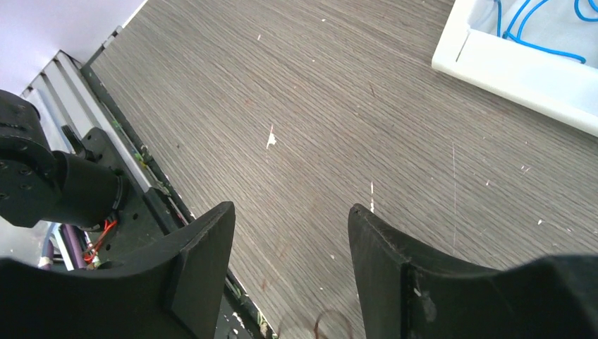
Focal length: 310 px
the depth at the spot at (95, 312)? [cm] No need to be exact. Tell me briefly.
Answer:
Close to 5 cm.
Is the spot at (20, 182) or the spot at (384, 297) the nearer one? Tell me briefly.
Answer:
The spot at (384, 297) sits closer.
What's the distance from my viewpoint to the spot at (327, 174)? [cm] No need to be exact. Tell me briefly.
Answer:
Its depth is about 24 cm.
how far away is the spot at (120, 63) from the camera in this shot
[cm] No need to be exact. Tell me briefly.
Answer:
It's roughly 40 cm from the lens.
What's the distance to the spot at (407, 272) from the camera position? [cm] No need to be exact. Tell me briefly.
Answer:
Maybe 7 cm.
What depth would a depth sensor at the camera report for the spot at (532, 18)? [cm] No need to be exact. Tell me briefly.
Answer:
21 cm or so.
